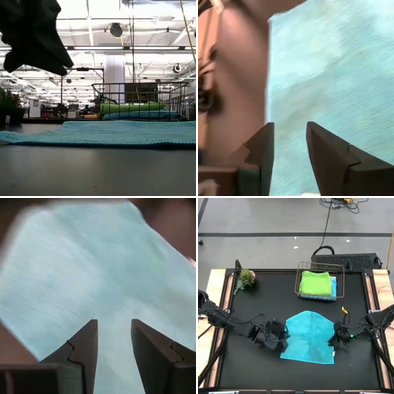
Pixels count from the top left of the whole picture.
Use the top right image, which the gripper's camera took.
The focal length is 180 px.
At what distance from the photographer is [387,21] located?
8.20 inches

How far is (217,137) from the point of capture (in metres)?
0.287

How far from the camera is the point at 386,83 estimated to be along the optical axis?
0.183 m

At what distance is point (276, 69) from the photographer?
274 mm

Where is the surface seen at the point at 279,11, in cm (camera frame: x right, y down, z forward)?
(-3.1, -16.1, 32.6)

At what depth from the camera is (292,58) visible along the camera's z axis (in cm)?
26.3

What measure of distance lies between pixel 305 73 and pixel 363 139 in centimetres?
11.0

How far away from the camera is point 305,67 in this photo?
24.4 cm

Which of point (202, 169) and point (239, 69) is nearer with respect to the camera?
point (202, 169)

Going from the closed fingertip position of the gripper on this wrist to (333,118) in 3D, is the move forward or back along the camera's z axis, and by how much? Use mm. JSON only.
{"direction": "forward", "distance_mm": 87}

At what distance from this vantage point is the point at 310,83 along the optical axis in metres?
0.229

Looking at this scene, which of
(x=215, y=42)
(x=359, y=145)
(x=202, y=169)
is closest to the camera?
(x=202, y=169)

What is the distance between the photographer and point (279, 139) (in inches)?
8.71

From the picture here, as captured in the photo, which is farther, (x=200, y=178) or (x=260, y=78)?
(x=260, y=78)

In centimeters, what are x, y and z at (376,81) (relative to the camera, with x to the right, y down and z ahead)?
(8.0, -1.6, 18.8)

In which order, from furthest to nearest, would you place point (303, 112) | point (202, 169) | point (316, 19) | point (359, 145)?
point (316, 19)
point (303, 112)
point (359, 145)
point (202, 169)

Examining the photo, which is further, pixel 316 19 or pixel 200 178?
pixel 316 19

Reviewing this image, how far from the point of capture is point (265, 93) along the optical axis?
0.265 m

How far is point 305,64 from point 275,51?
0.232 ft

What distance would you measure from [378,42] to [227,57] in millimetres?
293

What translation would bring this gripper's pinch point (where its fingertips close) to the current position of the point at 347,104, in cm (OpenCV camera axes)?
(5.7, -1.2, 8.5)

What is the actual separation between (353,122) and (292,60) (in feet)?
0.417

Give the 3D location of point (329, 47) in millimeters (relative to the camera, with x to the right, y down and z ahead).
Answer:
(42, -66, 236)

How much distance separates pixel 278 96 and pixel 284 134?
0.189 feet

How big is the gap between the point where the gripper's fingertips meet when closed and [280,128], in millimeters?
121

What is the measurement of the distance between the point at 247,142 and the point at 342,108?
0.460 feet

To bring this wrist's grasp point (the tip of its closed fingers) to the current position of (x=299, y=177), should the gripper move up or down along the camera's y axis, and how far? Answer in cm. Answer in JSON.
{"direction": "down", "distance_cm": 6.6}
